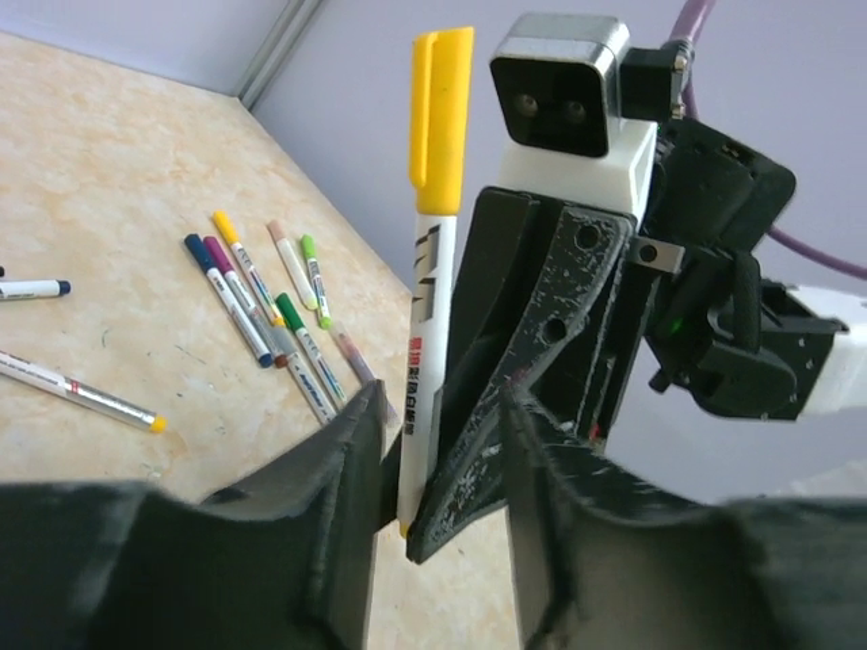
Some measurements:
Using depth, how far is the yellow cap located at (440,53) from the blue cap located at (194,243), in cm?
39.7 centimeters
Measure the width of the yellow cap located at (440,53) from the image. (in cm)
1.2 centimeters
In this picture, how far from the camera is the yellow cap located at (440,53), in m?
0.113 meters
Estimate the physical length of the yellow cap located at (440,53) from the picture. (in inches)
1.5 inches
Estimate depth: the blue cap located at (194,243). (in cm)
44.9 centimeters
